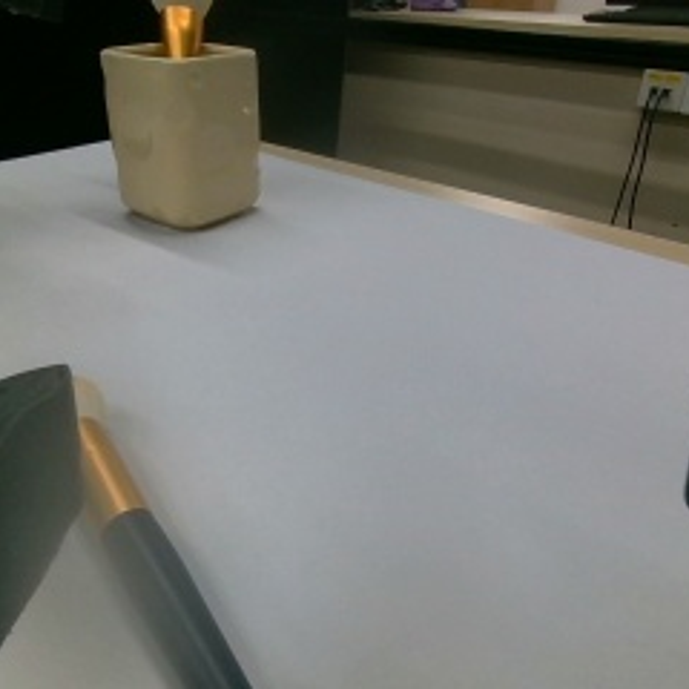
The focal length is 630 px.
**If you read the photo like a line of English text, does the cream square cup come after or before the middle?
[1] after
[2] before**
[2] before

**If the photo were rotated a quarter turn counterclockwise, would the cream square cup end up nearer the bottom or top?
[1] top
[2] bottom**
[2] bottom

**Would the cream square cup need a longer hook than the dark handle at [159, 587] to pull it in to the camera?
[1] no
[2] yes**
[2] yes

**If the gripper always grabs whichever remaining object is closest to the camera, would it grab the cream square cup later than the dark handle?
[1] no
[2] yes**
[2] yes

